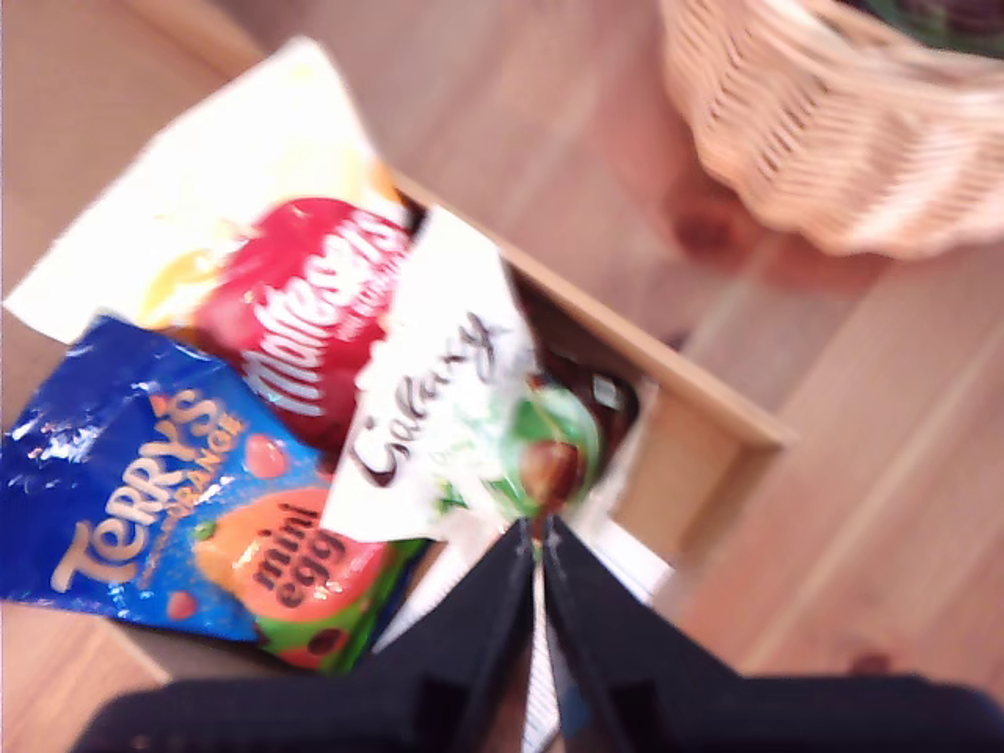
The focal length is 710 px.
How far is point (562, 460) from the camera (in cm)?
25.6
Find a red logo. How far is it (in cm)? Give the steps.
Position in the image: (306, 314)
Edges: (220, 280), (377, 340)
Apparent size = √((377 − 220)² + (340 − 280)²) = 168 px
Actual size ≈ 5.7 cm
Depth = focal length × actual size / apparent size = 710 × 5.7 / 168 = 24.1 cm
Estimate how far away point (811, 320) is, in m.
0.294
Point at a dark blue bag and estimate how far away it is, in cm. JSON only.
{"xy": [174, 502], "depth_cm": 26.1}
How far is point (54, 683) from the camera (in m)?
0.343
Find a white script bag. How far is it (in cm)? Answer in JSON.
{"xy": [457, 408], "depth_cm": 24.7}
